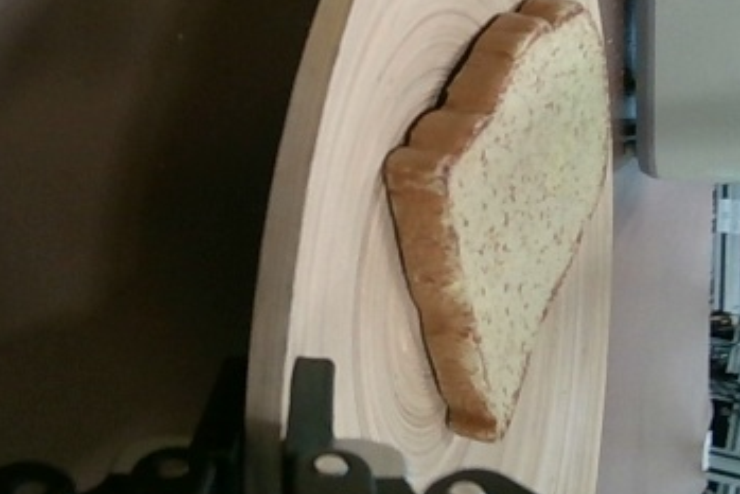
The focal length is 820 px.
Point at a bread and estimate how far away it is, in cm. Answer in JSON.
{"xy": [495, 181], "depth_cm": 24.0}
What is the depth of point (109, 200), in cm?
18.5
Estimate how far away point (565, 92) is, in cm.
28.0
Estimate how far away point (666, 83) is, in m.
0.641
